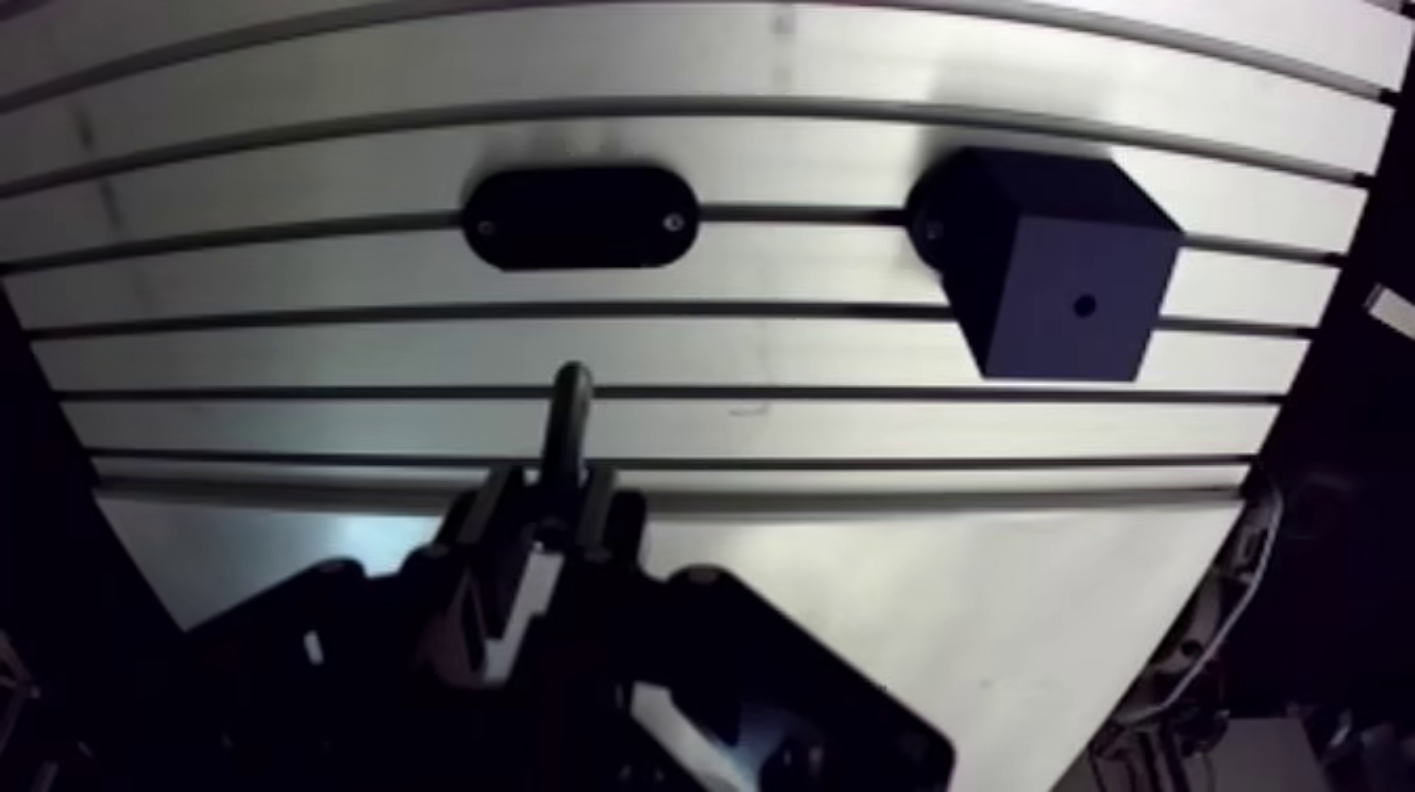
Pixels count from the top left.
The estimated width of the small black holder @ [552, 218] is 44 mm.
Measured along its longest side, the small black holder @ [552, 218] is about 103 mm.
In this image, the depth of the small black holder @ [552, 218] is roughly 327 mm.
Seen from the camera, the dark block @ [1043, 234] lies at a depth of 271 mm.
